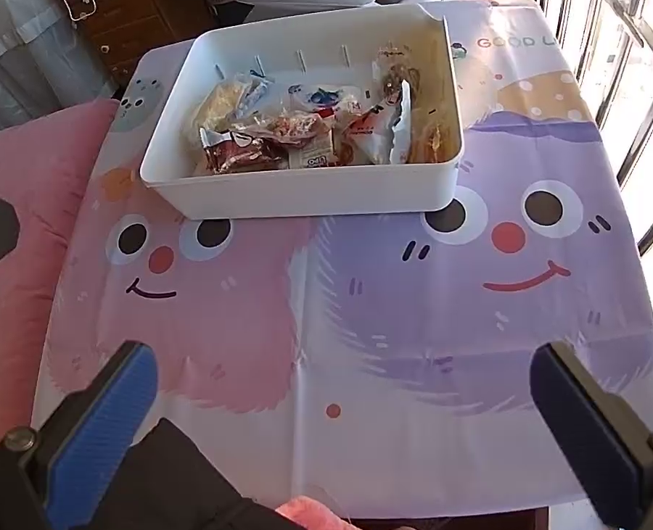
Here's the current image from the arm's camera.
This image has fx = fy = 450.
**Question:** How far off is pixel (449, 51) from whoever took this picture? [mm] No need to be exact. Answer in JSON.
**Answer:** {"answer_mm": 395}

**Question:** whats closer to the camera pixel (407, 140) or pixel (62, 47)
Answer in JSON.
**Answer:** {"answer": "pixel (407, 140)"}

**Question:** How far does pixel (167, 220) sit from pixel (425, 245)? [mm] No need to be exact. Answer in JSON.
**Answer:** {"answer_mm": 294}

